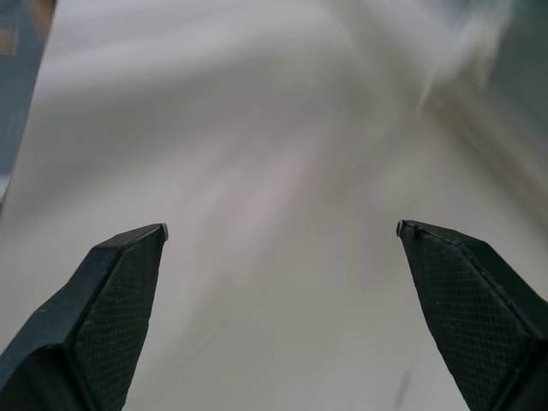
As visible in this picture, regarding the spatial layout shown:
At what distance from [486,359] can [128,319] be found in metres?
0.073

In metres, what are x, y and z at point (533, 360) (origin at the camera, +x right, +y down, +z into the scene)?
(0.044, 0.026, 0.055)

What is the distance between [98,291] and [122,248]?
1.3 cm

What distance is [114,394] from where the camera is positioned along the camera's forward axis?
67mm

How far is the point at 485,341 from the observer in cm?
6.4

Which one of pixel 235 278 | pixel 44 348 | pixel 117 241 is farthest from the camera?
pixel 235 278

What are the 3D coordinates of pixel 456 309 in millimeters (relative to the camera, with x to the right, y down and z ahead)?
(41, 23, 73)

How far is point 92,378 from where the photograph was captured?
0.060 m

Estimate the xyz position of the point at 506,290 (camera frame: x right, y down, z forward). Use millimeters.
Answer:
(44, 16, 62)

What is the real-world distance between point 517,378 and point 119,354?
75 millimetres

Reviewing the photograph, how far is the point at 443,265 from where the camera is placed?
0.257 feet

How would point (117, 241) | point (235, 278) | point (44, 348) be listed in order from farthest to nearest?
1. point (235, 278)
2. point (117, 241)
3. point (44, 348)

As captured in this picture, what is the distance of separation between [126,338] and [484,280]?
0.074 meters

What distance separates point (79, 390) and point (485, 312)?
2.98 inches

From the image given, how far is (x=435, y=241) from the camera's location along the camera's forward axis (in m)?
0.082

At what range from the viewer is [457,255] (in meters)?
0.073

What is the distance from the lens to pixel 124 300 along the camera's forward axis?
71 mm

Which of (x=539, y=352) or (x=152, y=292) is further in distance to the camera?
(x=152, y=292)

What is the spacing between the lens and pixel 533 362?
0.056m

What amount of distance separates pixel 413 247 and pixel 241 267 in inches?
4.05

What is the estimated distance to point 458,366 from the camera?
0.073 meters

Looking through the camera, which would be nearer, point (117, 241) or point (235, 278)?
point (117, 241)

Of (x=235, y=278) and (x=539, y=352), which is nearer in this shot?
(x=539, y=352)
